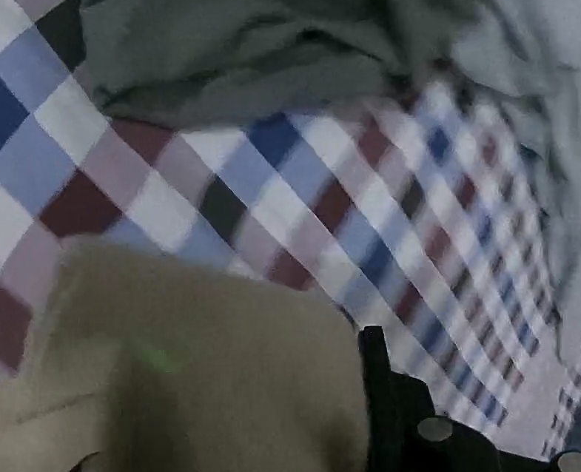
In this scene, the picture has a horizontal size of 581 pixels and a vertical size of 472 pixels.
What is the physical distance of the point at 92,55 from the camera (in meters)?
0.15

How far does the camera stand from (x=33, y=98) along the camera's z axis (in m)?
0.14

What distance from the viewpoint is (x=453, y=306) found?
341mm

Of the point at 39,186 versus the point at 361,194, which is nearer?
the point at 39,186

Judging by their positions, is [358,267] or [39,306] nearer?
[39,306]

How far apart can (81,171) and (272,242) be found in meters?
0.10

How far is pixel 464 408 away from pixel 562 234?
8.96 inches

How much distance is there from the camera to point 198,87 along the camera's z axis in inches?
7.23

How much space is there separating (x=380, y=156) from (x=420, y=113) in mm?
50

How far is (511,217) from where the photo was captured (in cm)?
38.7

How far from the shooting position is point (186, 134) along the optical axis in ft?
0.62

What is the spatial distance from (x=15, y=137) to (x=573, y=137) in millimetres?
472

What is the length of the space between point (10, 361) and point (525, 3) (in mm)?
372

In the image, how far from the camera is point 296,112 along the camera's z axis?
0.735 ft

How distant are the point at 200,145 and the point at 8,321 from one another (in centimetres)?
10.8

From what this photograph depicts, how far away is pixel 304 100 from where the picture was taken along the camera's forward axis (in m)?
0.21

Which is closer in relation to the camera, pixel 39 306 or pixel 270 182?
pixel 39 306

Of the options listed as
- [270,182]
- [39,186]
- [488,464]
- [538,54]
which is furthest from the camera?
[538,54]

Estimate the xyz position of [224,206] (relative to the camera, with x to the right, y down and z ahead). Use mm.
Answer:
(-29, -13, 202)

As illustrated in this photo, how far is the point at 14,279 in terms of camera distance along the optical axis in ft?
0.46

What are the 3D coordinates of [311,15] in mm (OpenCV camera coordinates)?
(8, -99, 190)

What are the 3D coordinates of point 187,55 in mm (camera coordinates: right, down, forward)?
(-42, -71, 169)

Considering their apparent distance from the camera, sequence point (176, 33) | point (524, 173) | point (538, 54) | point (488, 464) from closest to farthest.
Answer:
point (488, 464) → point (176, 33) → point (538, 54) → point (524, 173)
